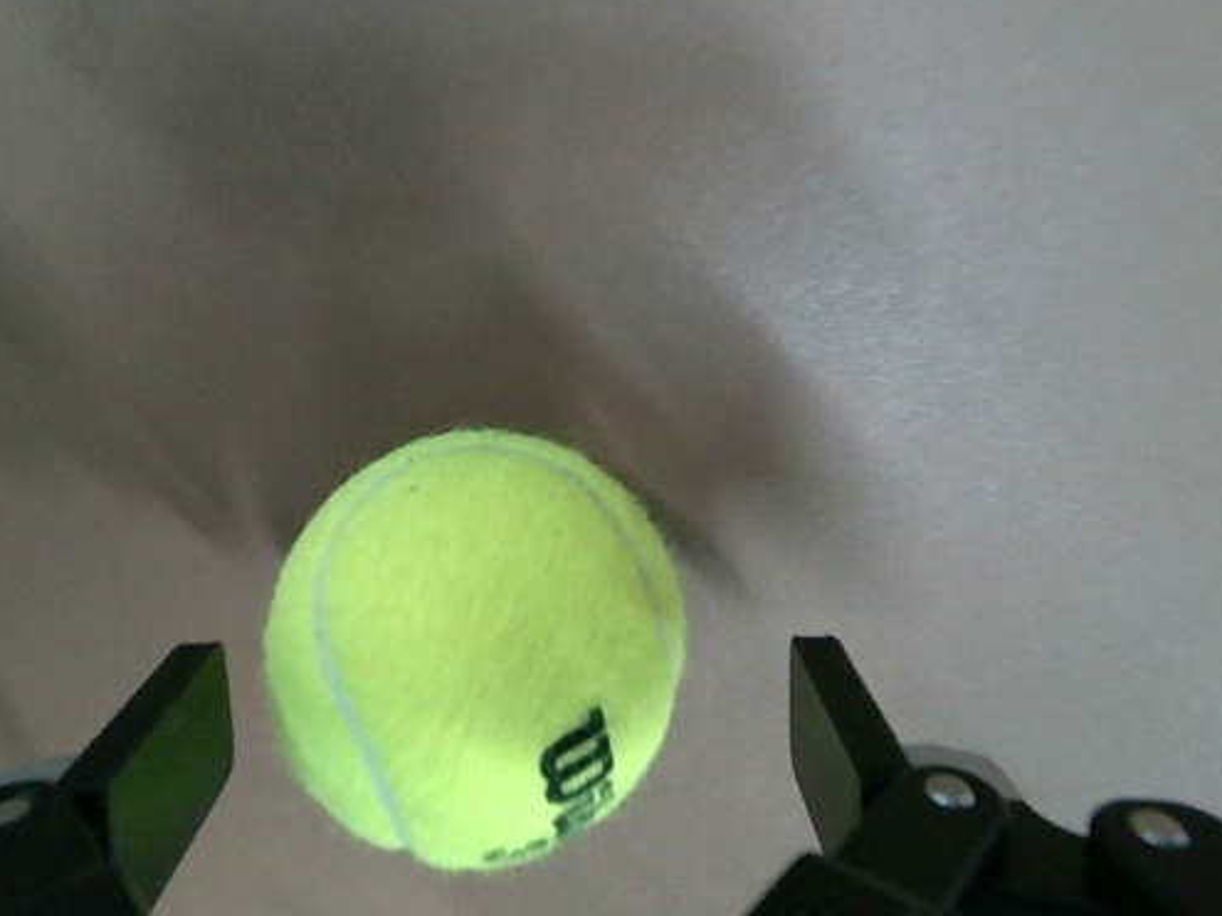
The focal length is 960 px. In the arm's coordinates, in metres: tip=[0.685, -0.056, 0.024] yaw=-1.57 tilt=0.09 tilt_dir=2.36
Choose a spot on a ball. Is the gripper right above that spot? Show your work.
Ball: at (475, 648)
Where the gripper would land: (511, 675)
Error right in the image ~ 0.000 m
Error up in the image ~ 0.026 m
Image right, in the arm's axes = (cos(yaw), sin(yaw)) = (cos(-1.57), sin(-1.57)) = (0.001, -1.000)
Image up, in the arm's axes = (-sin(yaw), cos(yaw)) = (1.000, 0.001)
Move = error right * image right + error up * image up = 0.000 * (0.001, -1.000) + 0.026 * (1.000, 0.001) = (0.026, 0.000) m
Goal = tip + move = (0.685, -0.056) + (0.026, 0.000) = (0.711, -0.056) m
Length of the move = sqrt(0.026**2 + 0.000**2) = 0.026 m
Lined up (within 0.02 m)? 0.026 >= 0.02, so no
